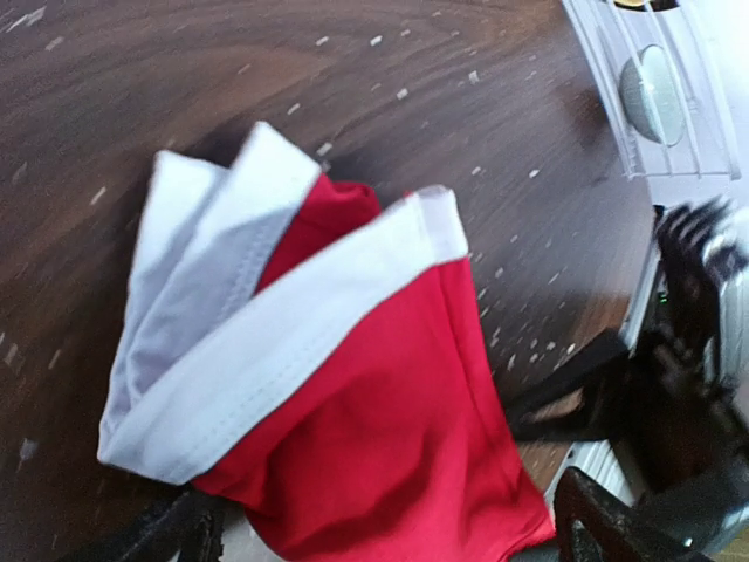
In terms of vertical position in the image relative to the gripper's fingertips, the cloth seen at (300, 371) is further up.
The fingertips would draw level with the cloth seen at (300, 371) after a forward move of 0.018m.
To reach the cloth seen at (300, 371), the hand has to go left.
